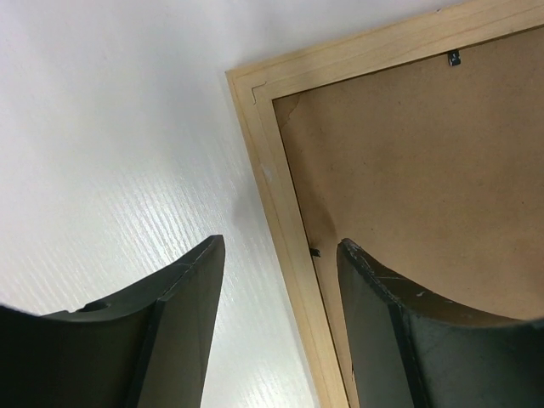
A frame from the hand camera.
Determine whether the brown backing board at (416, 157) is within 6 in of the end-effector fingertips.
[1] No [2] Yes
[2]

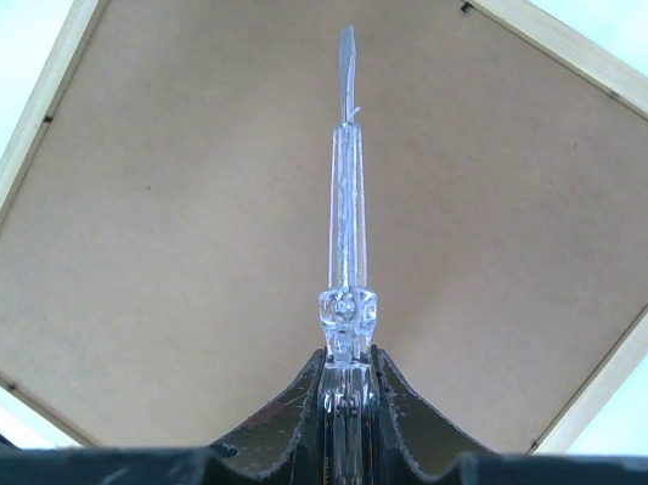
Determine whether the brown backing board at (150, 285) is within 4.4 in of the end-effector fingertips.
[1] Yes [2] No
[2]

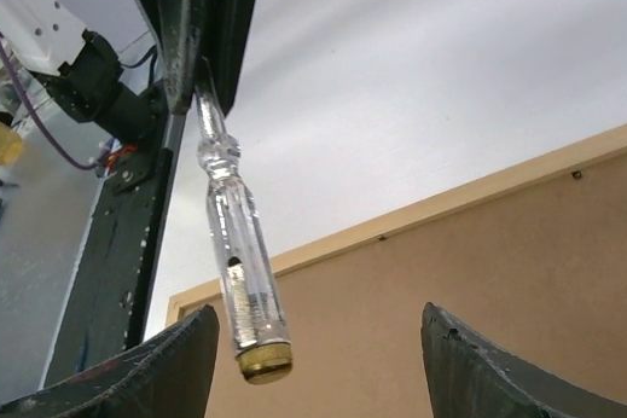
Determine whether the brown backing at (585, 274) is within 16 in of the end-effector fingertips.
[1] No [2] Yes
[2]

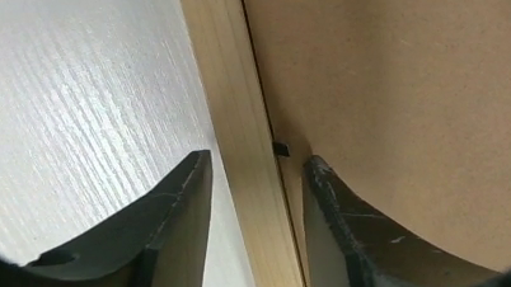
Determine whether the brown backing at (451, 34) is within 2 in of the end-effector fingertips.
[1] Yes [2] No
[2]

